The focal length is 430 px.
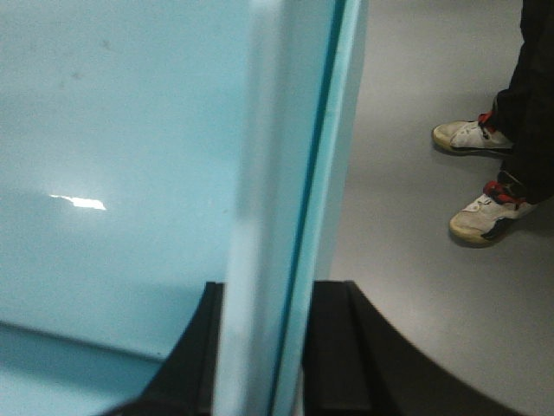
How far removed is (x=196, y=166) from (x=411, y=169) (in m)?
1.242

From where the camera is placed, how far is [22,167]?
0.697 feet

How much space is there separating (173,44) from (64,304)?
0.133 m

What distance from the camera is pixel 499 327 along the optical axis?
41.83 inches

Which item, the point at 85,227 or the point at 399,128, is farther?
the point at 399,128

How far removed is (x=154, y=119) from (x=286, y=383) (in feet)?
0.472

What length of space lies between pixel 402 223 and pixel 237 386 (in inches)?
48.29

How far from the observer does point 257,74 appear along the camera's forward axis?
7.9cm

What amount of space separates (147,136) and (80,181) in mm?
39

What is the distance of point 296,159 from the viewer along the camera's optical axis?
0.341ft

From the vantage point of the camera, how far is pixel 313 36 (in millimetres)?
104

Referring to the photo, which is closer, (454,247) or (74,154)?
(74,154)

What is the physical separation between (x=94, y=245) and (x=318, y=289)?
0.440 ft

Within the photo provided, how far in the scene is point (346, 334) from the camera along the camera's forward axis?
9.3 cm

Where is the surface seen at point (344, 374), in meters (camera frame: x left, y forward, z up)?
(-0.013, 0.082, -0.035)

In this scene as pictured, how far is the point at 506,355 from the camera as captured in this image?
3.393 ft

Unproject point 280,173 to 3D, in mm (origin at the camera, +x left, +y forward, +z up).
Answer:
(-1, 89, 4)

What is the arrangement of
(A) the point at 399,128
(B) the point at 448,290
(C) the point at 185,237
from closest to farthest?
(C) the point at 185,237 < (B) the point at 448,290 < (A) the point at 399,128

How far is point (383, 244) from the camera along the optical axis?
48.99 inches

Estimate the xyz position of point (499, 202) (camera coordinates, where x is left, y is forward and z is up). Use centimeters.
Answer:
(-64.4, 125.1, -2.4)

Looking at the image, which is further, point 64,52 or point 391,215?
point 391,215

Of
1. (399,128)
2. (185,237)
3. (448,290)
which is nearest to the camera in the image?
(185,237)

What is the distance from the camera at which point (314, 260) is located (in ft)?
0.347
